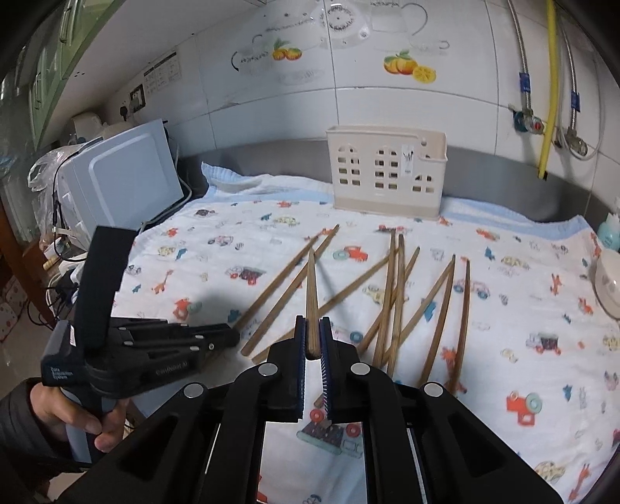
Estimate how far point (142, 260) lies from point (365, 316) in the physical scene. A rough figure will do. About 397 mm.
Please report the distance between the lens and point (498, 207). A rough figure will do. About 365 mm.
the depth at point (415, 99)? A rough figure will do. About 338 mm.
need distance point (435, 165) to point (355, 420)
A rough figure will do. About 360 mm.
